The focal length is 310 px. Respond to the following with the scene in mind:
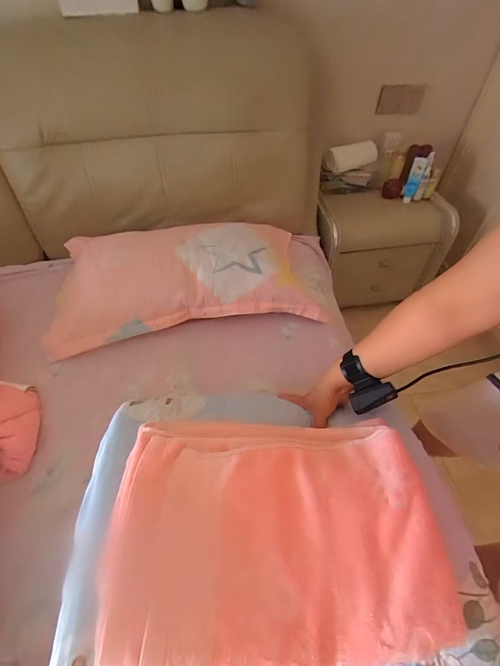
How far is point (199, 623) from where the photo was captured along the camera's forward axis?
1.013 ft

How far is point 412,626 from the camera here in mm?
309

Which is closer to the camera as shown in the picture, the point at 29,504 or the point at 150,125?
the point at 29,504

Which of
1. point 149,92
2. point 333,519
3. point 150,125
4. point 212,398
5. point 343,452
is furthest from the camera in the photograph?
point 150,125

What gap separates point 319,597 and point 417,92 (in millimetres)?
1672

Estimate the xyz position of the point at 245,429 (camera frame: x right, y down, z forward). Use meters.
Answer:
(-0.006, 0.139, 0.452)

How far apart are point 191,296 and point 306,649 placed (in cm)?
68.4

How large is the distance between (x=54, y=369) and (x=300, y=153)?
1107 mm

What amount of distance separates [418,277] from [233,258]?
96.4 centimetres

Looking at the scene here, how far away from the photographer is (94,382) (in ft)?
2.557

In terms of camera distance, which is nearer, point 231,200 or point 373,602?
point 373,602

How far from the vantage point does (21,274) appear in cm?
101.4

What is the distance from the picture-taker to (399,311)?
452 millimetres

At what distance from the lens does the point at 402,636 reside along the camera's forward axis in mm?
306

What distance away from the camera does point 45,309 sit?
2.976 feet

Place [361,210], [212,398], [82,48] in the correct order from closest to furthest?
1. [212,398]
2. [82,48]
3. [361,210]

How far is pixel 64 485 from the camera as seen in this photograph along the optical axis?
0.623m

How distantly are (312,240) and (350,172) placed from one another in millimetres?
367

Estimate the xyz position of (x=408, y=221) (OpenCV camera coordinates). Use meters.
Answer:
(0.644, -0.454, 1.275)

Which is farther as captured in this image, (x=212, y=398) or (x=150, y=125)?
(x=150, y=125)

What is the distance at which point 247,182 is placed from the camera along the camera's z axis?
1021mm

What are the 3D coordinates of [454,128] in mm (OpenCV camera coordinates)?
(881, -881, 1348)

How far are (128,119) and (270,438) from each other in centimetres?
121.6
